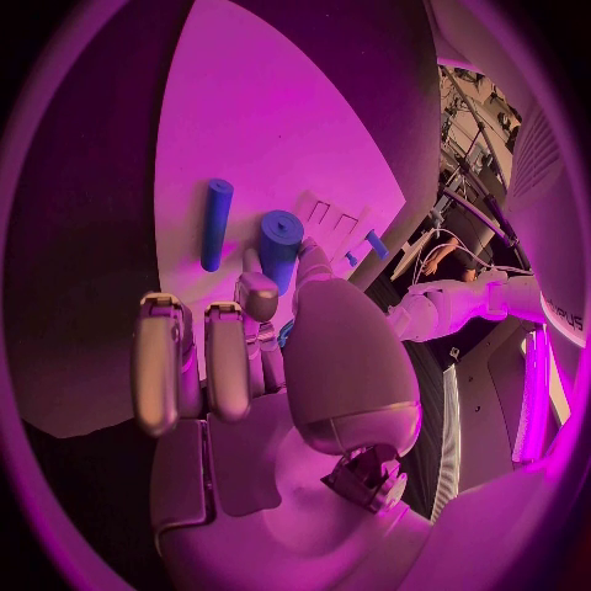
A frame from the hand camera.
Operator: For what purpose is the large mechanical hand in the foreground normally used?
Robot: Gripping and handling objects
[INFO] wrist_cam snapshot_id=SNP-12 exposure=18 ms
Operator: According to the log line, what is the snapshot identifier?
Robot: SNP-12
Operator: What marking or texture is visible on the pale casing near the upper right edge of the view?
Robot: The casing has a set of narrow parallel slits resembling a vent.
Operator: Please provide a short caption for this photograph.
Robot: Robot workstation under magenta light
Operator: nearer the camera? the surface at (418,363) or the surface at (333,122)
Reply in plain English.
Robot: When the surface at (418,363) and the surface at (333,122) are compared by distance to the camera, the closer is the surface at (333,122).
